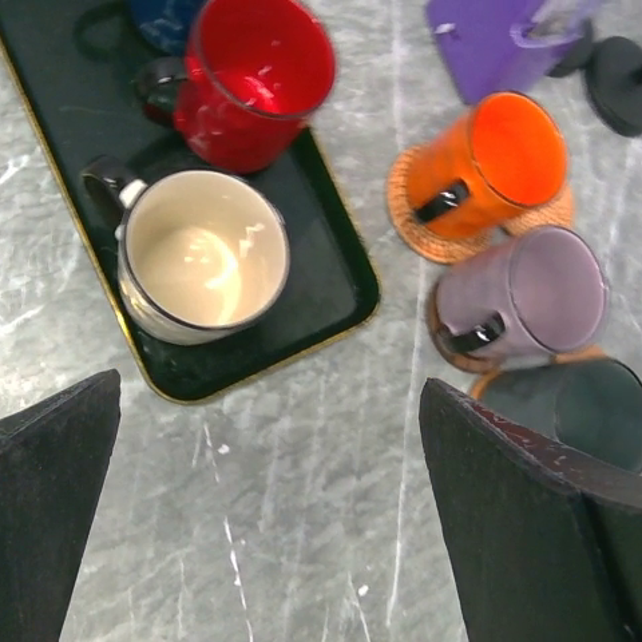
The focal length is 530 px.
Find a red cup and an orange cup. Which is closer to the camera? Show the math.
Red cup: pixel (257, 67), depth ≈ 35.9 cm
Orange cup: pixel (498, 166), depth ≈ 41.9 cm
Compare the depths: 35.9 < 41.9
Closer to the camera: red cup
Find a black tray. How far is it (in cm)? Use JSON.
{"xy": [72, 52], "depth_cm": 35.2}
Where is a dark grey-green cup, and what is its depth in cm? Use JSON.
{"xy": [590, 404], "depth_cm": 35.7}
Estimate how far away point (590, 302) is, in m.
0.373
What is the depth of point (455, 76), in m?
0.469
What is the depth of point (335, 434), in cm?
37.8
